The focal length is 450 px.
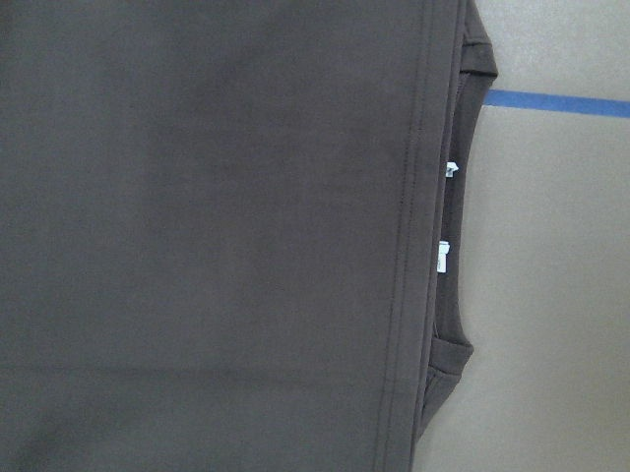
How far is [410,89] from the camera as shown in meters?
0.280

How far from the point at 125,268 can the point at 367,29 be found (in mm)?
217

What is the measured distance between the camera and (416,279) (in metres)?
0.276

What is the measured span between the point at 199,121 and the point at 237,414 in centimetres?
18.9

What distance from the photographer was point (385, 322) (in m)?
0.278

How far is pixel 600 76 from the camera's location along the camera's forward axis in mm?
273

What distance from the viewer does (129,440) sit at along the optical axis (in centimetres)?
29.2

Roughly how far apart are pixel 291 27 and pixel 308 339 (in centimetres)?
19.9

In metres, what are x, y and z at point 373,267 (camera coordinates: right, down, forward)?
(0.035, 0.021, 0.280)

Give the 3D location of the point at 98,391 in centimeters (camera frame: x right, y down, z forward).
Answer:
(-14.1, 10.2, 29.5)

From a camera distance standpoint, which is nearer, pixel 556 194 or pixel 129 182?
pixel 556 194

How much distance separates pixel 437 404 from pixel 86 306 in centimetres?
23.3

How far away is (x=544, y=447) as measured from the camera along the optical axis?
272mm

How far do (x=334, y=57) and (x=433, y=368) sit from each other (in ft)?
0.661

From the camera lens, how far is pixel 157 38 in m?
0.300

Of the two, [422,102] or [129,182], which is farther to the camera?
[129,182]

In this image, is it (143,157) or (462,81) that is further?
(143,157)

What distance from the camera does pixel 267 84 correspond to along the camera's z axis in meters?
0.290

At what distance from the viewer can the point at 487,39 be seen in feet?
0.902

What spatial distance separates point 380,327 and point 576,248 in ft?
0.416

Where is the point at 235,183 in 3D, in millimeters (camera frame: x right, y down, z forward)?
(-51, -33, 291)
